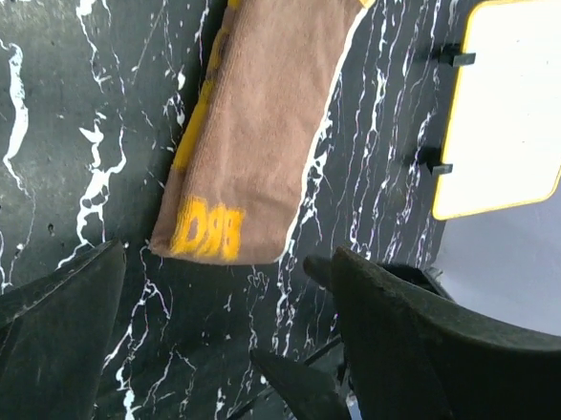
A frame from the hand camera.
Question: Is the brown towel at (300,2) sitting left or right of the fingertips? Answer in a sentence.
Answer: It's right for the brown towel at (300,2).

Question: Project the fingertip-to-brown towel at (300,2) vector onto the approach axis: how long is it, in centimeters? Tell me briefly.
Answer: Approximately 18.8 cm.

